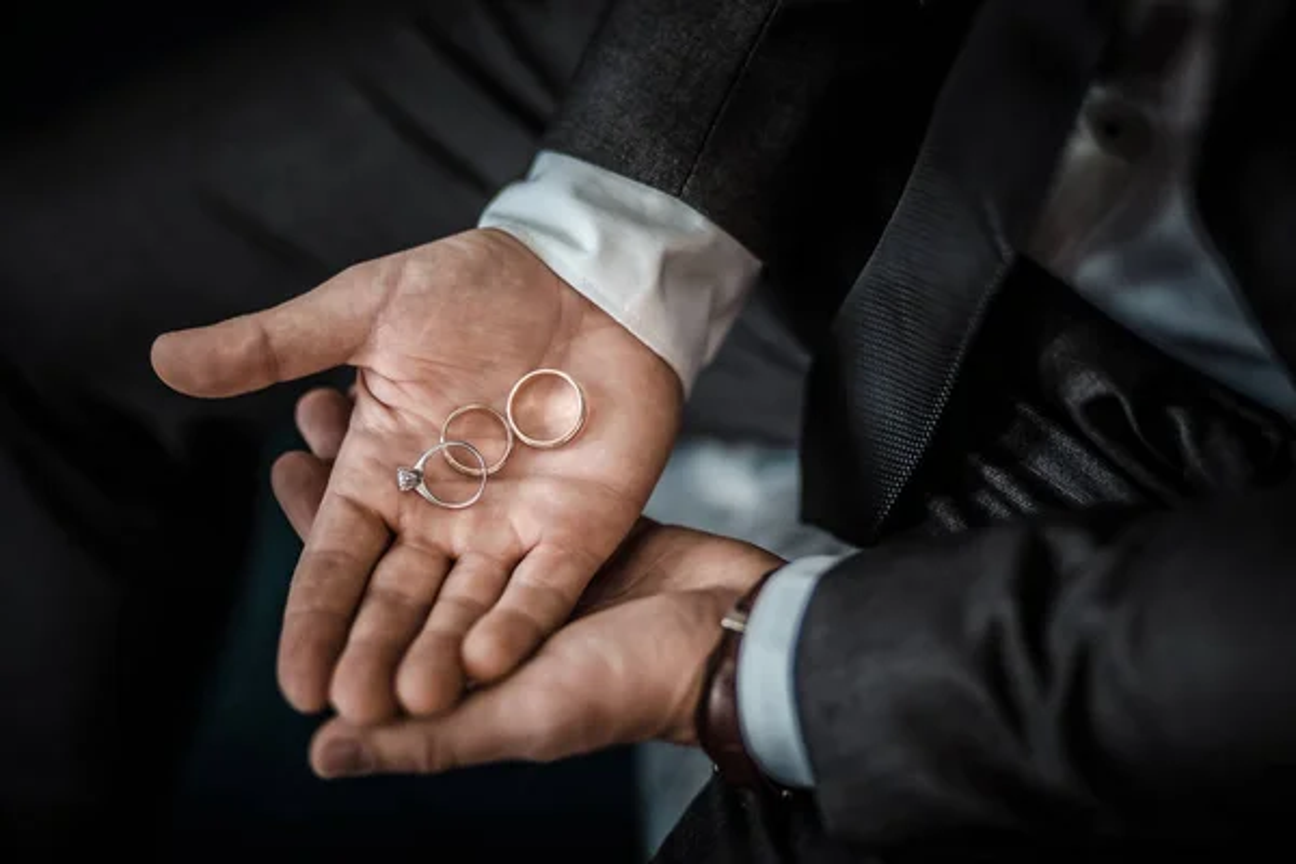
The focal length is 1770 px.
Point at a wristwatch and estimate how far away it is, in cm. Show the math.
Position in the image: (726, 703)
Opposite edges: (731, 783), (761, 577)
Size in the image = sqrt((761 - 731)^2 + (783 - 577)^2) = 208 px
True size ≈ 6.0 cm
Depth = focal length * true size / size in the image = 1770 * 6.0 / 208 = 51.1 cm
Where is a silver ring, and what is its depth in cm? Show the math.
Position in the image: (417, 476)
Opposite edges: (396, 480), (484, 471)
Size in the image = sqrt((484 - 396)^2 + (480 - 471)^2) = 88 px
True size ≈ 2.7 cm
Depth = focal length * true size / size in the image = 1770 * 2.7 / 88 = 54.3 cm
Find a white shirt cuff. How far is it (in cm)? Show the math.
Position in the image: (631, 255)
Opposite edges: (517, 182), (733, 320)
Size in the image = sqrt((733 - 517)^2 + (320 - 182)^2) = 256 px
True size ≈ 8.8 cm
Depth = focal length * true size / size in the image = 1770 * 8.8 / 256 = 60.8 cm
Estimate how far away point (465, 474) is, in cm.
55.8
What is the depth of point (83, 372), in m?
0.636
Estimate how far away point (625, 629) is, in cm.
50.2
